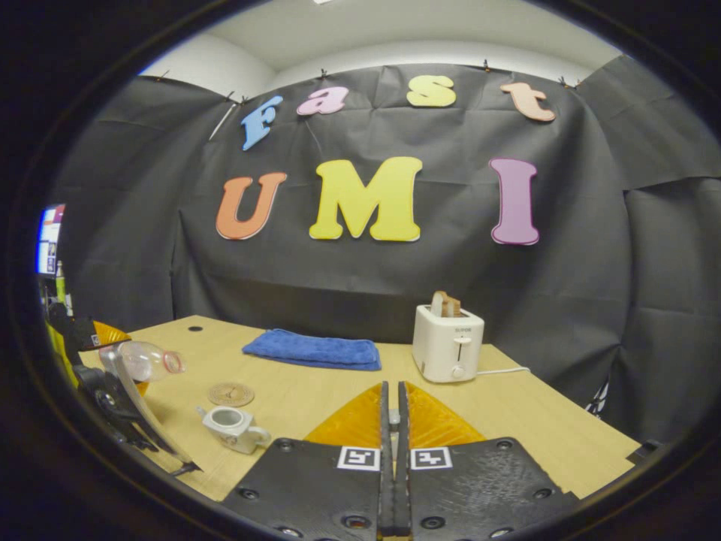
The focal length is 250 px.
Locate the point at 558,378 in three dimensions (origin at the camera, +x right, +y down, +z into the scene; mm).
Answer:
(572, 346, 484)

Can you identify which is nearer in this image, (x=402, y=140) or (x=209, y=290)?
(x=402, y=140)

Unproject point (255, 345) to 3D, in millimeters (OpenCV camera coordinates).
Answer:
(-301, 228, 626)

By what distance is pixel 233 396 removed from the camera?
1.187ft

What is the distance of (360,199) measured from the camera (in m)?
0.750

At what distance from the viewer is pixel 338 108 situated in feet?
2.614

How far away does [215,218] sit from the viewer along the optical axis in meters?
0.886

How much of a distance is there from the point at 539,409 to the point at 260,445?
1.490 ft

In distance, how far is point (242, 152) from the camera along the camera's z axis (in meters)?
0.861

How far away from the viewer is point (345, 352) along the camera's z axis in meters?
0.625

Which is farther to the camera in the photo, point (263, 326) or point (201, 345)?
point (263, 326)

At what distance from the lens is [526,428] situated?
23.6 centimetres

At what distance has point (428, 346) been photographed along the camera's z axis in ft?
1.563

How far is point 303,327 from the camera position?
0.819 metres

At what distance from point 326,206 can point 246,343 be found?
0.553 metres

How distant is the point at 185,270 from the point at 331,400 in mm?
943

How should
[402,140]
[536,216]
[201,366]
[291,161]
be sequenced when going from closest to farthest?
[201,366] < [536,216] < [402,140] < [291,161]

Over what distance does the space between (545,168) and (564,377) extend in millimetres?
714

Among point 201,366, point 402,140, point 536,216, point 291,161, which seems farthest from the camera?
point 291,161

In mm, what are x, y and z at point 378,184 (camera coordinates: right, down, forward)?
(51, -305, 730)

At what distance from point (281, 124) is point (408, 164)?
2.004 feet

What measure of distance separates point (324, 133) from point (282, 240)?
1.574 feet
